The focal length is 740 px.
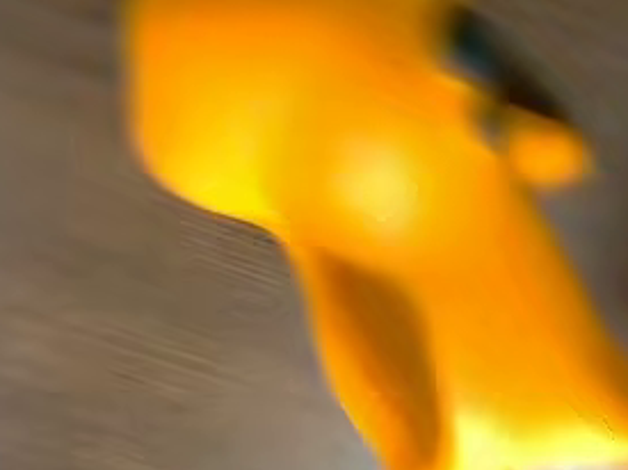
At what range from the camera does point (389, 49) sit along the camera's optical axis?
0.390ft

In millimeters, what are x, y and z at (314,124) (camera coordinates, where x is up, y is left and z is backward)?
(18, 0, -123)

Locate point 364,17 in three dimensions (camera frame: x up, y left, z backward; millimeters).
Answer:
(34, -8, -116)

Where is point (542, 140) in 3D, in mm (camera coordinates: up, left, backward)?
(23, -55, -176)

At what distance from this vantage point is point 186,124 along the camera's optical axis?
131 millimetres

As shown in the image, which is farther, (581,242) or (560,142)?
(581,242)

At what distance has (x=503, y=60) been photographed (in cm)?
18.1

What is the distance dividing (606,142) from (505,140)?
60 millimetres

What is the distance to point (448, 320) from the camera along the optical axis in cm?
14.1

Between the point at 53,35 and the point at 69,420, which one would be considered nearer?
the point at 53,35

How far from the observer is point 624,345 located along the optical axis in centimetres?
21.6

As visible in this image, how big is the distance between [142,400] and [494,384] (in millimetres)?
108

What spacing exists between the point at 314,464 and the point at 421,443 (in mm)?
77

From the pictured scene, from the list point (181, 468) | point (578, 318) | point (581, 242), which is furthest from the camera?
point (181, 468)

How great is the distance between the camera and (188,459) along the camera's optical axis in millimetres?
223

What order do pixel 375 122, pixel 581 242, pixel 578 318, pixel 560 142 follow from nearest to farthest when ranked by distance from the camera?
pixel 375 122
pixel 578 318
pixel 560 142
pixel 581 242

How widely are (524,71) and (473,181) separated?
0.199 ft

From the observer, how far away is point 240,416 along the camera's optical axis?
0.716 ft

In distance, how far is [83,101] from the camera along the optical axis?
0.181 m

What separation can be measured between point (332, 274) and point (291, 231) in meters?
0.012

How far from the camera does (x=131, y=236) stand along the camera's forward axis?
0.639 ft

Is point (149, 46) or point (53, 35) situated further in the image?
point (53, 35)
